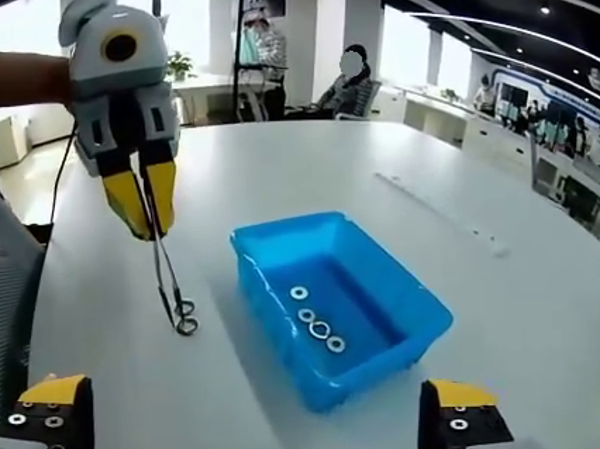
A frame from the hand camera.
Q1. Between the spot at (279, 332) and the spot at (150, 237), which is further from where the shot was taken?
A1. The spot at (279, 332)

Q2. Where along the depth axis is the spot at (93, 196), counting from the camera, in centimeters? Say it as you would aloud.
A2. Forty centimetres

Q3. Which of the spot at (240, 210) or the spot at (319, 427) is the shorter distance from the camera?
A3. The spot at (319, 427)

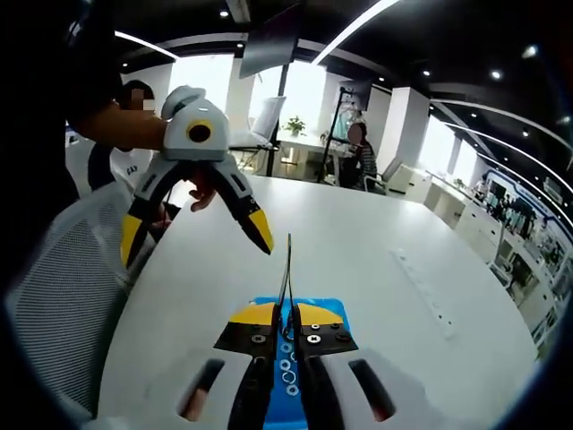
Q4. Between the spot at (257, 190) and the spot at (407, 193), which is further from where the shot was taken?
A4. The spot at (407, 193)

Q5. Where along the depth axis is the spot at (431, 124), counting from the camera, in centimeters? Say it as you would aloud.
A5. Three hundred thirty centimetres

Q6. Which of the spot at (155, 83) or the spot at (282, 276) is the shorter distance from the camera?
A6. The spot at (282, 276)

